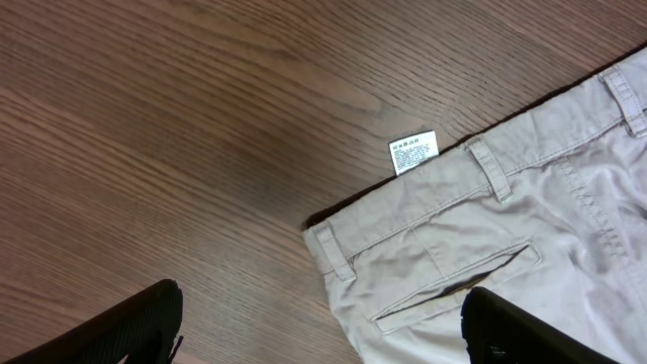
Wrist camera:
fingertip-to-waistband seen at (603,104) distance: 27.9 centimeters
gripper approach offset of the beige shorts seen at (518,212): 16.1 centimeters
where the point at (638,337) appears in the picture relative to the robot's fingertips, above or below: below
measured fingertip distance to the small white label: 18.9 centimeters
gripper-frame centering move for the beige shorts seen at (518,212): right by 16.0 centimeters, down by 6.8 centimeters
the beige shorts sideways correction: right by 16.0 centimeters
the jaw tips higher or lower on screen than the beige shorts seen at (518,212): lower
